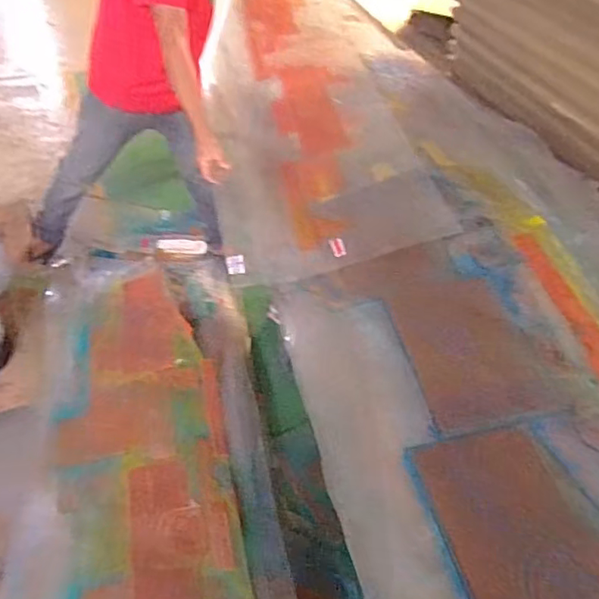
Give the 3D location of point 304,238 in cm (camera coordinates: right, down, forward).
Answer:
(1.1, -13.4, 122.9)

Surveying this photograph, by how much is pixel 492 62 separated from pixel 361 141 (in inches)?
33.21

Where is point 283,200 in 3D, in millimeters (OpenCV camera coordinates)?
(-40, -235, 1319)

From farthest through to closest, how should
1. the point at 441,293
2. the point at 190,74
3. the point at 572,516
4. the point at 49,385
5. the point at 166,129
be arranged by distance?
the point at 166,129
the point at 49,385
the point at 190,74
the point at 441,293
the point at 572,516

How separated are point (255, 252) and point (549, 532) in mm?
800

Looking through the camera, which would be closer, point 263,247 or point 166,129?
point 263,247

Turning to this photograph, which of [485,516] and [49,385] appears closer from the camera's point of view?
[485,516]

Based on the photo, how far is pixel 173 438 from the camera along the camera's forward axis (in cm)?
145.3

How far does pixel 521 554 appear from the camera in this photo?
69.5 cm

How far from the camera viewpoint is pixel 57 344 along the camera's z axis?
166.4 centimetres

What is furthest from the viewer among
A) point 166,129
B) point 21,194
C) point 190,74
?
point 21,194

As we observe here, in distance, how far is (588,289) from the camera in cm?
105.4

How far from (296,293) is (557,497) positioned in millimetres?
598

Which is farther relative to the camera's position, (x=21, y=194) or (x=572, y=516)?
(x=21, y=194)

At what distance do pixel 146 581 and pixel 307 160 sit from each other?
1145mm

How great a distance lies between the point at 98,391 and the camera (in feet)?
5.044

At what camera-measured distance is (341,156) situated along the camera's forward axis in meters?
1.446

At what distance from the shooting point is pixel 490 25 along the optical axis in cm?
193.1

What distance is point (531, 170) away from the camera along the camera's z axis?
133.9cm

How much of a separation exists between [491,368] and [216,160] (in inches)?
33.00

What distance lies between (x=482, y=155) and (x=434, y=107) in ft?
0.650

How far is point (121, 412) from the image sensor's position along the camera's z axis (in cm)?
150.1

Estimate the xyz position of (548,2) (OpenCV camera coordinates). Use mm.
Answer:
(769, -904, 1766)
